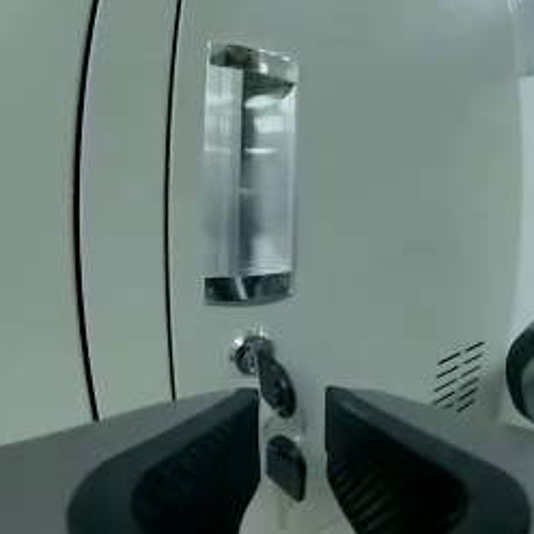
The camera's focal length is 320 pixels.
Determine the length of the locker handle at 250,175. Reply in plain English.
0.111 m end to end.
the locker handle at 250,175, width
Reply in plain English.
0.041 m or so.
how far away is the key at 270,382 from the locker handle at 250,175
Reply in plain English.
Around 0.090 m.
